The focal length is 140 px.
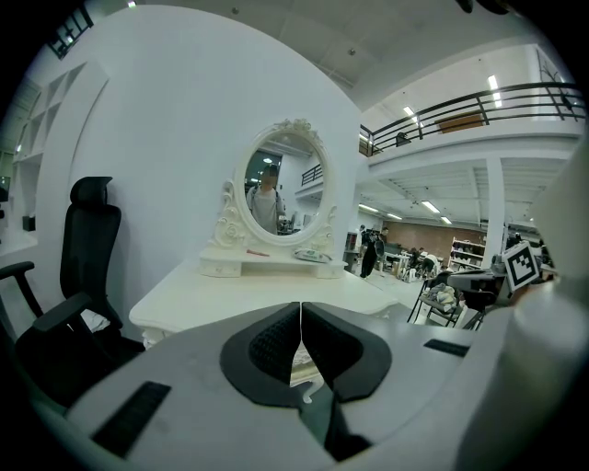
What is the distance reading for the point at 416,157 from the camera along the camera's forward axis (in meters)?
1.795

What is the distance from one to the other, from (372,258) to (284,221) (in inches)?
137.61

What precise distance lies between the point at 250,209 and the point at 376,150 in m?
3.667

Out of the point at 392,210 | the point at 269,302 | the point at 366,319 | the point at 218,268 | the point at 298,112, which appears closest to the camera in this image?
the point at 366,319

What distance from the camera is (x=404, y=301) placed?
2.237m

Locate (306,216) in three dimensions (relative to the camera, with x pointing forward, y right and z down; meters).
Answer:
(0.775, 0.048, -0.108)

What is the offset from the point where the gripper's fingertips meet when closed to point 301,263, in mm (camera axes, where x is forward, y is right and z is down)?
(538, 10, 77)

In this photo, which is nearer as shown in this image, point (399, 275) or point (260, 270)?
point (260, 270)

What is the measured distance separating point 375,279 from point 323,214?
3.771 m

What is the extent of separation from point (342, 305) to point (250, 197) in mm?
622

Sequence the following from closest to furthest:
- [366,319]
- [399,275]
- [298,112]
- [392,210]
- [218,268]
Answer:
1. [366,319]
2. [218,268]
3. [298,112]
4. [399,275]
5. [392,210]

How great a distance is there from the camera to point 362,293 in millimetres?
580

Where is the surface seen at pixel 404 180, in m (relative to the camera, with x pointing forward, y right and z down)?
(2.866, 2.682, -1.388)

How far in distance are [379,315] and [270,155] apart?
910 millimetres

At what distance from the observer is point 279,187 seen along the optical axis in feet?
2.315

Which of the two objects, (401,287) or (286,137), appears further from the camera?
(401,287)

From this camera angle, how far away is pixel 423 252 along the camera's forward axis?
14.257ft

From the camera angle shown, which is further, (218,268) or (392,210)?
(392,210)

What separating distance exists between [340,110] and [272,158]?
2.055ft

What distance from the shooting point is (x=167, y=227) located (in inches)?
20.30

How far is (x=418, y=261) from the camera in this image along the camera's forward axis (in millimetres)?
4499

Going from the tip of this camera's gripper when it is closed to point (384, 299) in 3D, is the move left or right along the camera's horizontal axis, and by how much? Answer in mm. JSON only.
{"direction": "right", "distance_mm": 382}

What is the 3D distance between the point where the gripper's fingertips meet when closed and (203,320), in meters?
0.334

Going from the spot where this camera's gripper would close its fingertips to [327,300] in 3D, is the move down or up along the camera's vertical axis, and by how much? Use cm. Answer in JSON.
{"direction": "down", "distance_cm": 19.2}

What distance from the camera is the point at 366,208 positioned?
15.221 ft

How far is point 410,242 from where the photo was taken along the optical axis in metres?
4.818

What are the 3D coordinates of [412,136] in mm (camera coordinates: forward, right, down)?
(2172, 2562, -2216)
